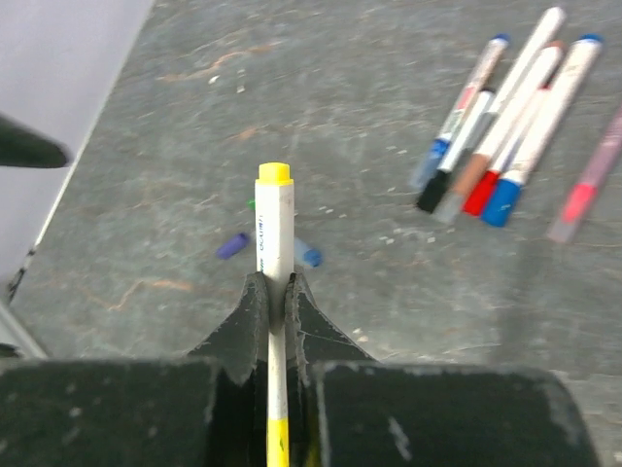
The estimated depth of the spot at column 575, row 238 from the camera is 0.280 m.
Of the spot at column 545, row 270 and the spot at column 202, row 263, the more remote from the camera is the spot at column 202, row 263.
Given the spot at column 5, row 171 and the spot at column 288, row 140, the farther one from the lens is the spot at column 5, row 171.
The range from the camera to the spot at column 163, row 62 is 0.526 m.
